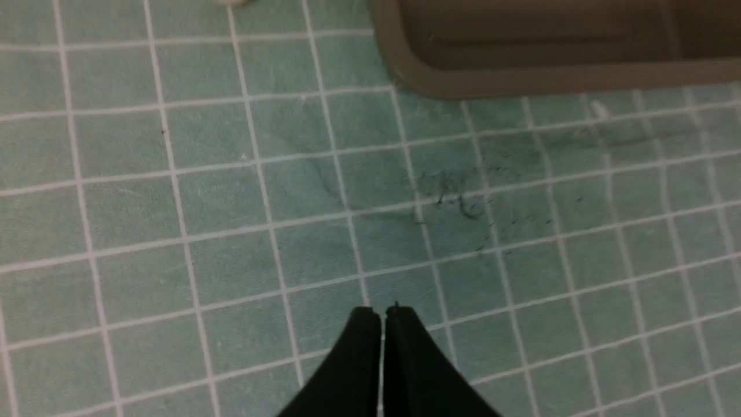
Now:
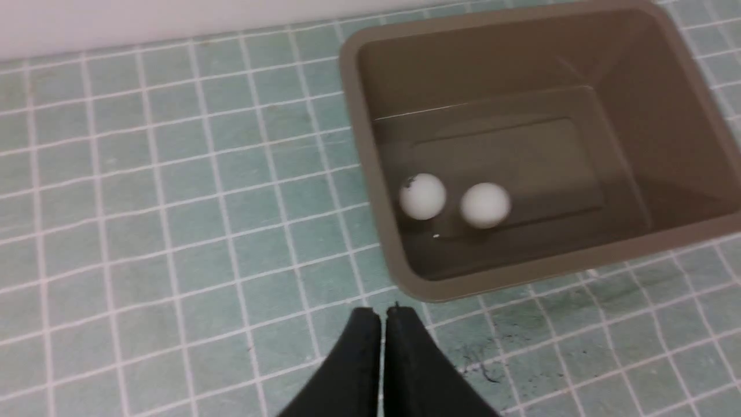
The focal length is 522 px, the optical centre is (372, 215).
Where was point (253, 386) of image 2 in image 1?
[167, 178]
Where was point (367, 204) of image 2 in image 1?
out of view
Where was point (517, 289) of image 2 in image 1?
[514, 116]
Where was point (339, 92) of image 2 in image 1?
out of view
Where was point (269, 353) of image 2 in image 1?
[190, 142]
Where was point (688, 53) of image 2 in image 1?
out of view
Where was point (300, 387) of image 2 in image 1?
[229, 190]
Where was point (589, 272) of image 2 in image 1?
[598, 110]
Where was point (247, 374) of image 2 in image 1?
[158, 163]
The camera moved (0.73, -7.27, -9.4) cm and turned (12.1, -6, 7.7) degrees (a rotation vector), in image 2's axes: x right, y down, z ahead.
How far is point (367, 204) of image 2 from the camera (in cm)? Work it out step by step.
Same point in image 1: out of view, so can't triangulate
Depth ≈ 47.0 cm
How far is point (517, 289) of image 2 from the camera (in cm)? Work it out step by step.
Same point in image 1: (514, 116)
Lens distortion: small
Corrected for the turn = (514, 116) rotated by (-12.1, 6, -7.7) degrees = (563, 204)
Parallax in y = 204 - 289 = -85 px
Pixels from centre = 204 - 215 = -11 px
Depth = (focal length * move down - pixels from centre * move ahead) / parallax = (522 * (-7.27) - (-11) * (-9.4)) / (-85) = (-3794.94 - 103.4) / (-85) = -3898.34 / (-85) = 45.9 cm
